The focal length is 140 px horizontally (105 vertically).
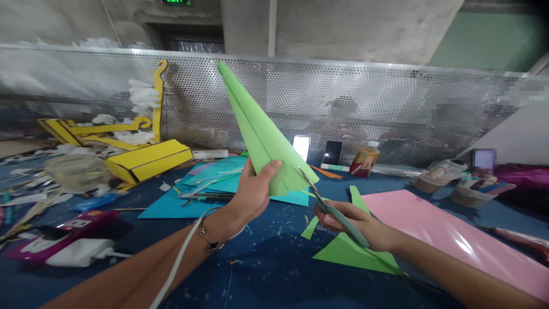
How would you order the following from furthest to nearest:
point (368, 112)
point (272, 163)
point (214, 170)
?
point (368, 112)
point (214, 170)
point (272, 163)

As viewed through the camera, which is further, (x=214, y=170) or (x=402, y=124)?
(x=402, y=124)

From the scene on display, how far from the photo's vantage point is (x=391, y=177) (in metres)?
0.564

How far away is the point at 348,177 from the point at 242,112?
498mm

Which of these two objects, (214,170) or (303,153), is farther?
(303,153)

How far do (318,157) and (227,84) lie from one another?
522 millimetres

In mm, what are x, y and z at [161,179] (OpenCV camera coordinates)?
(-382, 115, 445)

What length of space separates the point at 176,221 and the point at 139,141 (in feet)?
1.496

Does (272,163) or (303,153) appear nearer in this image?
(272,163)

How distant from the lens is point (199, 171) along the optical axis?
0.490 metres

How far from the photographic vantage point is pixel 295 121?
1.937 ft

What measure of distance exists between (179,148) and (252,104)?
42.3 cm

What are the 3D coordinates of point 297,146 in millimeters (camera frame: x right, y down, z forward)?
(75, -39, 636)

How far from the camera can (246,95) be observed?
240 mm

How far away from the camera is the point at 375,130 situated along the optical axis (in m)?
0.591

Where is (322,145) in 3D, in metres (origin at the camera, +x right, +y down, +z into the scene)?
(0.182, -0.042, 0.619)

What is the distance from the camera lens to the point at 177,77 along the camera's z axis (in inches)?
20.75

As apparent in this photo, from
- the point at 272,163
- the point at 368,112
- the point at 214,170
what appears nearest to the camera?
the point at 272,163

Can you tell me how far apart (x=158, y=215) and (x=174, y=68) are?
0.643 m

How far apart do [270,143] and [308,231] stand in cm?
26.4

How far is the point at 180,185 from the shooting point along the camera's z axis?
1.378ft

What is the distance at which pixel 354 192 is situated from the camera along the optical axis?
1.412ft

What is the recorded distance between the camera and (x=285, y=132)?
61.8 cm
